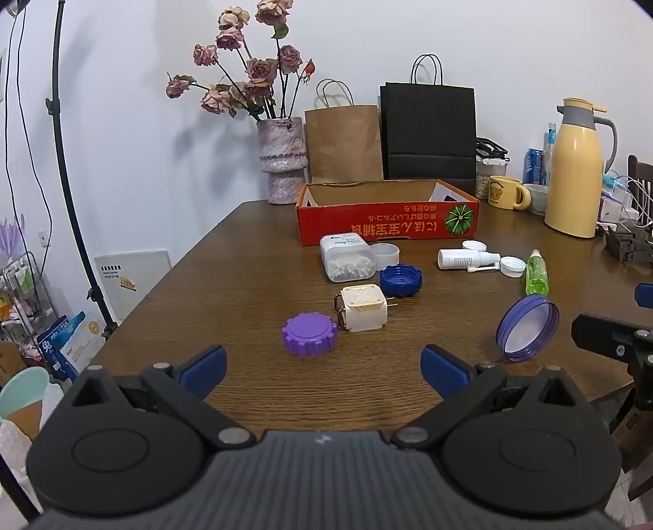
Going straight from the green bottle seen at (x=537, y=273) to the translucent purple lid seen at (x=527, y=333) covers 139mm.
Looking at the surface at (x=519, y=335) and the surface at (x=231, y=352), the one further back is the surface at (x=231, y=352).
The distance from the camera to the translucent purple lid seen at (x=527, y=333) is 171mm.
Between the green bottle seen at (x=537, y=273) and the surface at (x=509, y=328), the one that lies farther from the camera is the green bottle seen at (x=537, y=273).
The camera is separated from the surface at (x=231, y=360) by 225mm.
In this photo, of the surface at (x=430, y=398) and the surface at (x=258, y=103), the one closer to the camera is the surface at (x=430, y=398).
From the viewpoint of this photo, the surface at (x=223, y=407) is 176mm away.
